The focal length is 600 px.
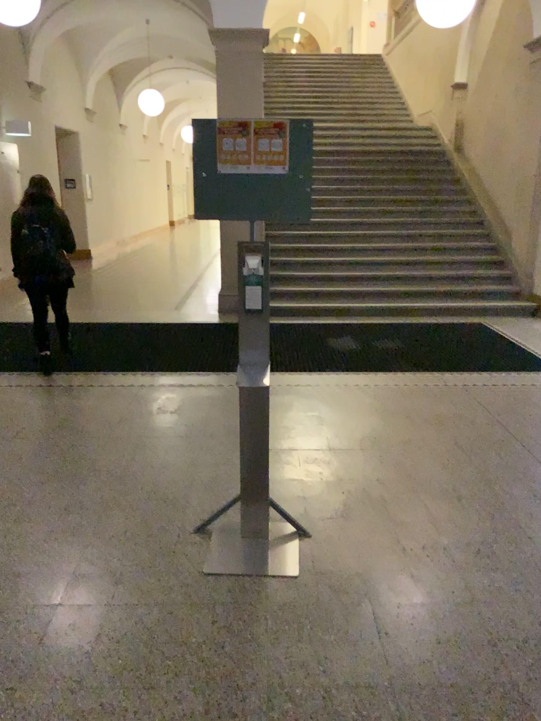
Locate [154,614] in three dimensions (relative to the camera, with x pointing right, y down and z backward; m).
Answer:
(-0.43, 0.98, -2.23)

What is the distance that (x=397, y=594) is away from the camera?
7.72 ft

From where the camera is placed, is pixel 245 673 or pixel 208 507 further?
pixel 208 507

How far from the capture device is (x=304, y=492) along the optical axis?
3.15 meters

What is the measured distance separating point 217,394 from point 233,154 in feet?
8.05

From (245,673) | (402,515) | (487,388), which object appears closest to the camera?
(245,673)

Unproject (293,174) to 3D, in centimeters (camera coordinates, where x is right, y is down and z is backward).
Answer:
(10, -74, -247)

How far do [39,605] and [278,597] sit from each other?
91cm

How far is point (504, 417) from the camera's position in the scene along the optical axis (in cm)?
420

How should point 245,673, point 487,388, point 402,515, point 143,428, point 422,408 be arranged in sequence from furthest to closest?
point 487,388 > point 422,408 > point 143,428 > point 402,515 > point 245,673

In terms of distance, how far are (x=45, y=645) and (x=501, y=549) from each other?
1901 millimetres

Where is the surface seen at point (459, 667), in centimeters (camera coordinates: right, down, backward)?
(64, 105, -200)

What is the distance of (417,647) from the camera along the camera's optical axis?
208cm

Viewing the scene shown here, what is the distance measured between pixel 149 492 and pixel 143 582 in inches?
30.2

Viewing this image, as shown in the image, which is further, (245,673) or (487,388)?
(487,388)

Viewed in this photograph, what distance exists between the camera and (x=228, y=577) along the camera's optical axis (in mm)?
2445

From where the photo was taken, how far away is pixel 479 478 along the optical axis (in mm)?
3299

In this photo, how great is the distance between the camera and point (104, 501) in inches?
120

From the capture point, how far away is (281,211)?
2.50 meters

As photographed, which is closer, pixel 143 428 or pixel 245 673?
pixel 245 673

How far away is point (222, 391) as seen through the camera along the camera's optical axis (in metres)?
4.70

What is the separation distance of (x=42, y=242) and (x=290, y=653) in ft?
12.4

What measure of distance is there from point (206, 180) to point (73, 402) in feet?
8.18
